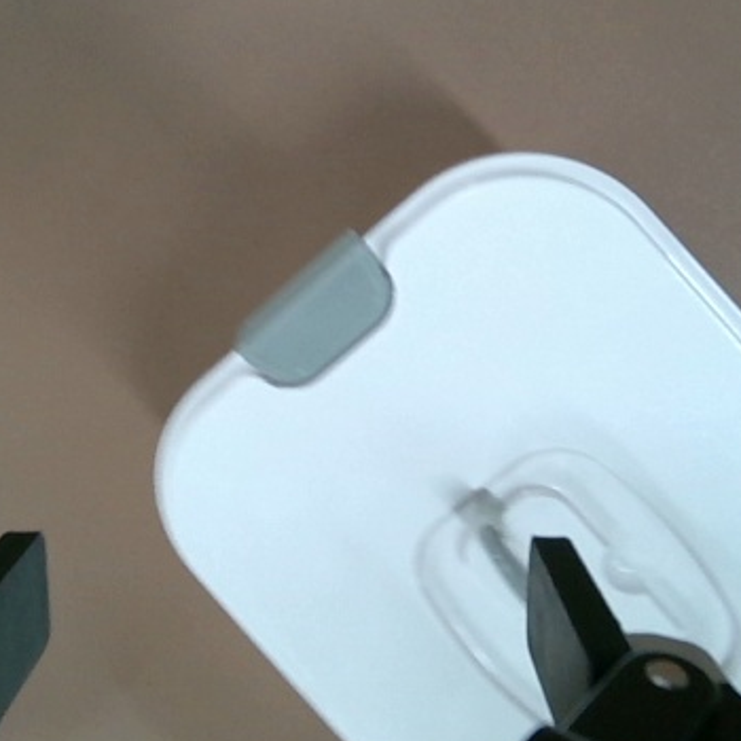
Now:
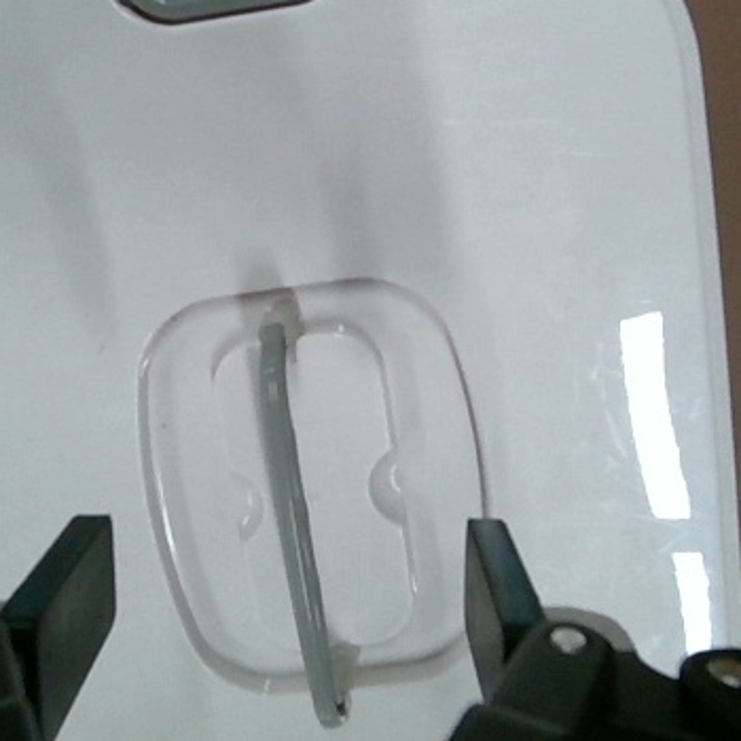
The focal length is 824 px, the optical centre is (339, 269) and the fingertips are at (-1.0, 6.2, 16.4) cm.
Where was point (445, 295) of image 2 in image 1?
[576, 437]
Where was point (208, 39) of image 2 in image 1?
[340, 378]
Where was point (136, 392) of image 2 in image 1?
[423, 599]
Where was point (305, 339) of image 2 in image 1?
[508, 513]
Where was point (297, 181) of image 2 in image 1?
[444, 426]
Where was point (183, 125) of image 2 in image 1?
[356, 434]
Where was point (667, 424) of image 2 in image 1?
out of view
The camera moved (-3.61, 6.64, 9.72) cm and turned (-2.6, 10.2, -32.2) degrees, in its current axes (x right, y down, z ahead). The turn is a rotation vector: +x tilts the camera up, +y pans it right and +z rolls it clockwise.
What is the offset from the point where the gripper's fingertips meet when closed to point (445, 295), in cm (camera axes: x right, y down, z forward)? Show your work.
Same point in image 1: (576, 437)
Lens distortion: small
Without the rotation = (576, 437) rotated by (2.6, -10.2, 32.2) degrees = (319, 454)
Disparity in y = 454 - 295 = 159 px
Pixels from centre = 454 - 269 = 185 px
Depth = (focal length · move down - pixels from centre · move ahead) / disparity = (824 · 6.64 - 185 · 9.72) / 159 = (5471.36 - 1798.2) / 159 = 3673.16 / 159 = 23.1 cm
Right of the camera = (x - centre x) · depth / focal length = (445 - 339) · 23.1 / 824 = 3.0 cm
Down from the camera = (y - centre y) · depth / focal length = (295 - 269) · 23.1 / 824 = 0.7 cm
From the fingertips = (right, down, depth) - fingertips = (3.0, 0.7, 23.1) - (-1.0, 6.2, 16.4) = (4.0, -5.5, 6.7) cm
Between the fingers? no
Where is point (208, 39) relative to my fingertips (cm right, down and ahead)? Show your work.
Same point in image 1: (340, 378)
Lens distortion: small
Without the rotation = (340, 378) rotated by (2.6, -10.2, 32.2) degrees = (150, 287)
Disparity in y = 287 - 39 = 248 px
Pixels from centre = 287 - 269 = 18 px
Depth = (focal length · move down - pixels from centre · move ahead) / disparity = (824 · 6.64 - 18 · 9.72) / 248 = (5471.36 - 174.96) / 248 = 5296.4 / 248 = 21.4 cm
Right of the camera = (x - centre x) · depth / focal length = (208 - 339) · 21.4 / 824 = -3.4 cm
Down from the camera = (y - centre y) · depth / focal length = (39 - 269) · 21.4 / 824 = -6.0 cm
From the fingertips = (right, down, depth) - fingertips = (-3.4, -6.0, 21.4) - (-1.0, 6.2, 16.4) = (-2.4, -12.2, 5.0) cm
Between the fingers? no
